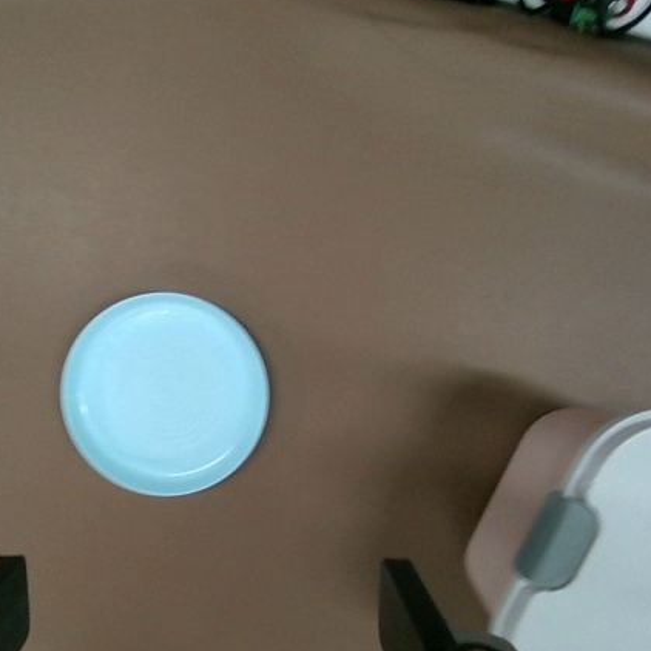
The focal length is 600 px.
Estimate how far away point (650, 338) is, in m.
0.540
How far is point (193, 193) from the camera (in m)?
0.538
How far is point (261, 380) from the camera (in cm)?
53.7
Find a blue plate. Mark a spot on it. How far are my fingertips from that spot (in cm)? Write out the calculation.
Where the fingertips would meet: pixel (203, 592), depth ~ 16.4 cm
Blue plate: pixel (165, 389), depth ~ 55.3 cm
Forward = object depth - fingertip depth = 55.3 - 16.4 = 38.9 cm
Right of the fingertips ~ -5.9 cm
Down from the fingertips ~ -4.1 cm
Total distance = sqrt(forward**2 + right**2 + down**2) = sqrt(38.9**2 + (-5.9)**2 + (-4.1)**2) = 39.6 cm
